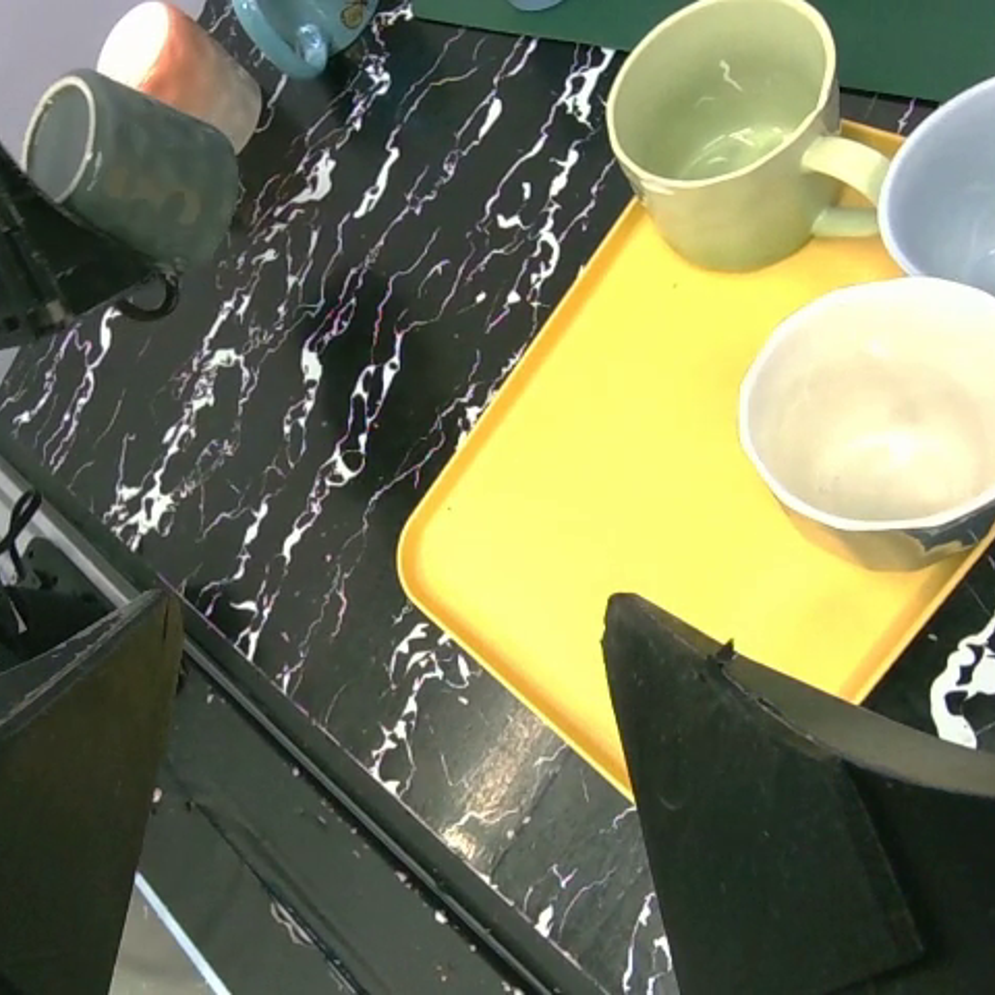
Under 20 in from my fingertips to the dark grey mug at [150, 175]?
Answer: yes
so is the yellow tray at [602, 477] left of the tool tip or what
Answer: no
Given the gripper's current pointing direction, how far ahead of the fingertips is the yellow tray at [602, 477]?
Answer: 18.9 cm
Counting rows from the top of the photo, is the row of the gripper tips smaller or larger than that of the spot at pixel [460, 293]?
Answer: larger
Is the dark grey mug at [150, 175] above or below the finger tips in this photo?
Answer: above
